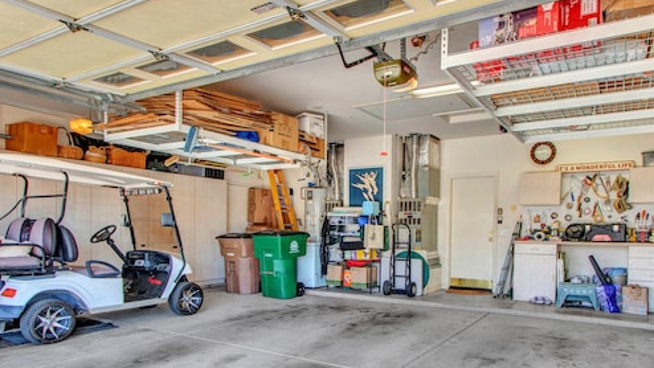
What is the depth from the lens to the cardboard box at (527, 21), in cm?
291.4
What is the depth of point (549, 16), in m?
2.822
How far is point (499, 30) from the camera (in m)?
3.031
